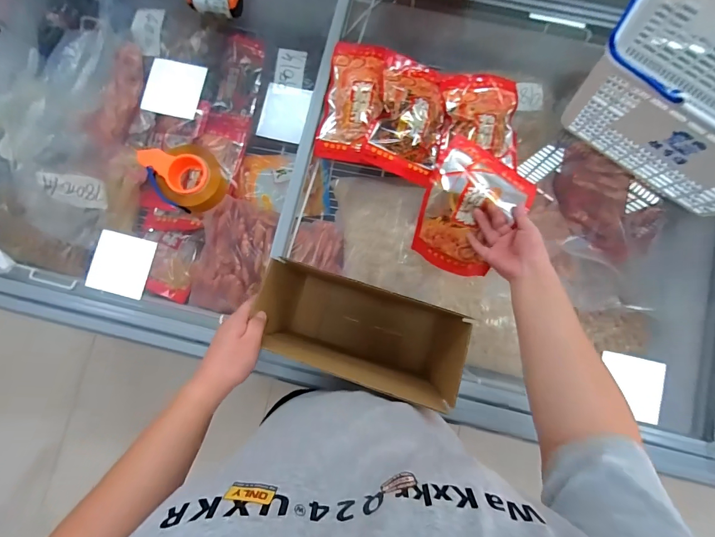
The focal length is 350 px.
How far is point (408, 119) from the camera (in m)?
0.711
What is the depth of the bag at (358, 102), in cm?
76.1
